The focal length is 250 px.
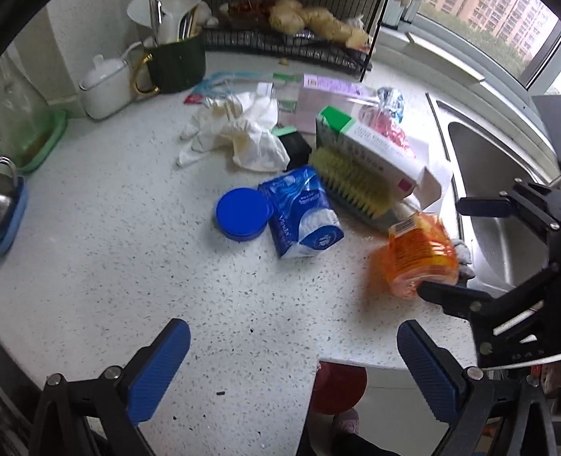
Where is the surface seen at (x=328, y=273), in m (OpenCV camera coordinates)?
(0.038, 0.036, 0.188)

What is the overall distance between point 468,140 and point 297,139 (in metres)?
0.404

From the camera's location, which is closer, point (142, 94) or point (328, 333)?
point (328, 333)

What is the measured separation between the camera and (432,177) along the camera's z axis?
17.5 cm

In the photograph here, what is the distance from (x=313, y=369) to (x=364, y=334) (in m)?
0.050

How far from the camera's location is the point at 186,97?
27.7 cm

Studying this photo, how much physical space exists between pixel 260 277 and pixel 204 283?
0.043 m

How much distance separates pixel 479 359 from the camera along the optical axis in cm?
8.3

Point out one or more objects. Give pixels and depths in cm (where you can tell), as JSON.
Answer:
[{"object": "red bin lid", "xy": [340, 388]}, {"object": "blue lid", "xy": [242, 214], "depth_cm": 19.2}, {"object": "wire rack", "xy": [296, 40]}, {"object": "blue tissue pack", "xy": [300, 216], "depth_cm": 19.0}, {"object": "white speckled counter", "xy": [108, 260], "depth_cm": 17.1}, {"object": "crumpled white tissue", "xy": [240, 136], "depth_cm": 19.2}]

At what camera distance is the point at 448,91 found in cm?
38.0

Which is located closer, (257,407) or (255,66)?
(257,407)

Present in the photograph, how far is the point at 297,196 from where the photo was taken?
0.199 metres

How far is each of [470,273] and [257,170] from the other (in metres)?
0.233

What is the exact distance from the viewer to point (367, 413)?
2.335ft

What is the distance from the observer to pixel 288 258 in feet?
0.621

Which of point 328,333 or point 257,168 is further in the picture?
point 257,168

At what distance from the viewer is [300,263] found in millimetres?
187

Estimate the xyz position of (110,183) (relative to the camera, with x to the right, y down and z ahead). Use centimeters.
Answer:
(-17.5, -5.0, 20.3)
